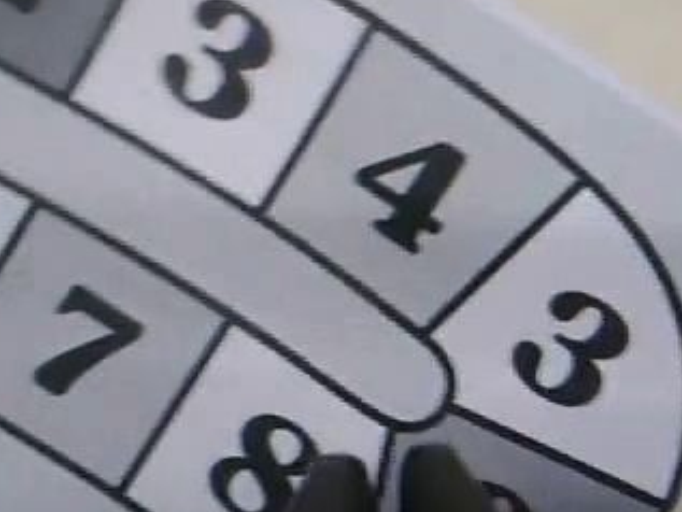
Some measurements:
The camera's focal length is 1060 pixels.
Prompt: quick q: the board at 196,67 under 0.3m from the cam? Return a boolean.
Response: true

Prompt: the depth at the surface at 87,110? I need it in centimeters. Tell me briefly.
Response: The distance from the camera to the surface at 87,110 is 21.6cm.

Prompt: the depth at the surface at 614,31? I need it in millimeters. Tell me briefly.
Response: From the lens, the surface at 614,31 is about 207mm away.

